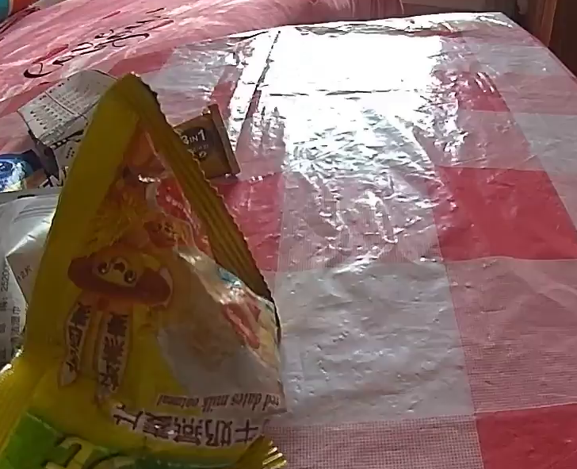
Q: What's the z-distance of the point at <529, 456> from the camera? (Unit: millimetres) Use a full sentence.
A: The point at <529, 456> sits 99 millimetres from the camera.
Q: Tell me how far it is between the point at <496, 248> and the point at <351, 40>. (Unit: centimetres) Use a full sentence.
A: The estimated distance from the point at <351, 40> to the point at <496, 248> is 22.8 centimetres.
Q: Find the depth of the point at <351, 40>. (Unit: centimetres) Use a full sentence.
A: The z-distance from the camera to the point at <351, 40> is 32.9 centimetres.
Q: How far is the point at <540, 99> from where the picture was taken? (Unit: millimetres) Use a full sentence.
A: Looking through the camera, the point at <540, 99> is about 238 millimetres away.
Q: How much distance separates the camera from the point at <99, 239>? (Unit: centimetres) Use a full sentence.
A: Measured from the camera, the point at <99, 239> is 8.0 centimetres away.
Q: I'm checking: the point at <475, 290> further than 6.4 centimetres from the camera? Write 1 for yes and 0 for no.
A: 1
